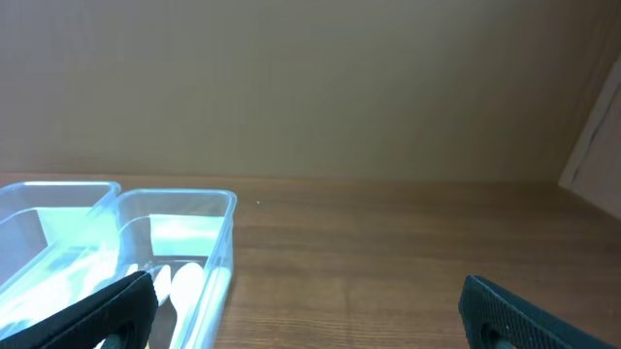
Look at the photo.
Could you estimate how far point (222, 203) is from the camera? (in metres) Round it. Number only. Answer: 0.36
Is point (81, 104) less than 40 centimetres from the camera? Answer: No.
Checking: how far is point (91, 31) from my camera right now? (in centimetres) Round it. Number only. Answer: 52
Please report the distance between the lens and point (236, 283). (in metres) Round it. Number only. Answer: 0.36
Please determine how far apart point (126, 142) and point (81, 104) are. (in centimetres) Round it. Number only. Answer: 10
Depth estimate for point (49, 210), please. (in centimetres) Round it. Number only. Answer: 38
